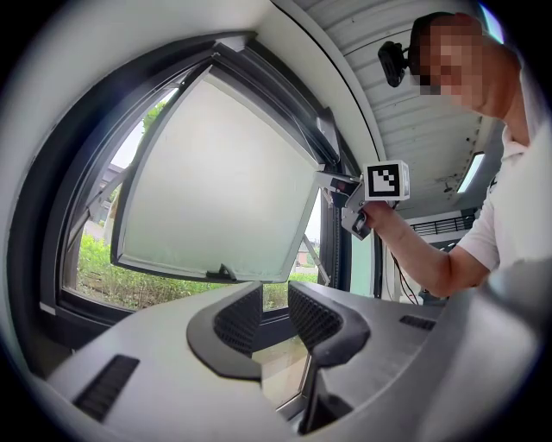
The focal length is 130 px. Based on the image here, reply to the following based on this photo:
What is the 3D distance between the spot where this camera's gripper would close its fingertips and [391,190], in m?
0.210

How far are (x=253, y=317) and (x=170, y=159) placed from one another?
0.499m

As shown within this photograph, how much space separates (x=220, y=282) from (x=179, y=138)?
0.569 metres

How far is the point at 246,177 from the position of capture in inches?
20.56

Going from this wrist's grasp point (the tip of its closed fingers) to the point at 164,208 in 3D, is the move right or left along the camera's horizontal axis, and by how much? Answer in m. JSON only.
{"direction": "left", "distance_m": 0.378}

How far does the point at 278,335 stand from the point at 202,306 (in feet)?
1.040

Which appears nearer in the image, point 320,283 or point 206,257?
point 206,257

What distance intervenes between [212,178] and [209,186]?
3.2 cm

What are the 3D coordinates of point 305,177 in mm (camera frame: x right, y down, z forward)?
(186, -255, 743)

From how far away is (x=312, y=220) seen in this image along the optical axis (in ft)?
2.506

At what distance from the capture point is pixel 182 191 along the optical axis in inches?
15.24

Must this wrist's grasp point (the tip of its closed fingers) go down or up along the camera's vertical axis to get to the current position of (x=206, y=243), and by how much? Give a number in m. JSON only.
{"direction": "down", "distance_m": 0.039}

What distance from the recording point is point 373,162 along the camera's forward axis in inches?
6.86

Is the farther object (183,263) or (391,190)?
(183,263)

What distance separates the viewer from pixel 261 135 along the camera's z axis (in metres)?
0.526

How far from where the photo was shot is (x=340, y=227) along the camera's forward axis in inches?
23.98

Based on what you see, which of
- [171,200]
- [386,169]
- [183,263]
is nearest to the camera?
[386,169]

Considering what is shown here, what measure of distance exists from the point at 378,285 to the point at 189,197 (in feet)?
8.369

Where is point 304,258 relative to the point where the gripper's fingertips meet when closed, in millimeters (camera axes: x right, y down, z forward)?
(167, 169, 614)

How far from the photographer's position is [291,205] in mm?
712

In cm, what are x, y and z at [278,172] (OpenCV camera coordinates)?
(1.8, -23.6, 61.7)

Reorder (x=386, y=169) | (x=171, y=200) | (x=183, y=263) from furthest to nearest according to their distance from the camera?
(x=183, y=263)
(x=171, y=200)
(x=386, y=169)

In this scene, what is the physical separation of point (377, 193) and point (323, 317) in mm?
207

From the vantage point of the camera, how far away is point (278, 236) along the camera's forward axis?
0.690m

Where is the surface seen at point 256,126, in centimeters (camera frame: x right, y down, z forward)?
(-7.9, -41.4, 49.9)

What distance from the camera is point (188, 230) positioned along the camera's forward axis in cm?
42.0

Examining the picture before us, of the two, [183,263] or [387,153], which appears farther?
[387,153]
